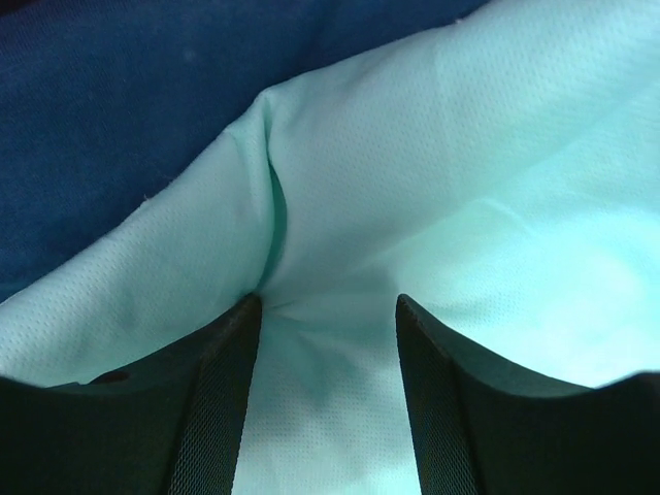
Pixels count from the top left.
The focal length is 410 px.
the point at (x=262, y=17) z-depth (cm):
11
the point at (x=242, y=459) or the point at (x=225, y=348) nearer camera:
point at (x=225, y=348)
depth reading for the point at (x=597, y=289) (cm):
16
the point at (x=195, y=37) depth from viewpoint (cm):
10
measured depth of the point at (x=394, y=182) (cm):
12
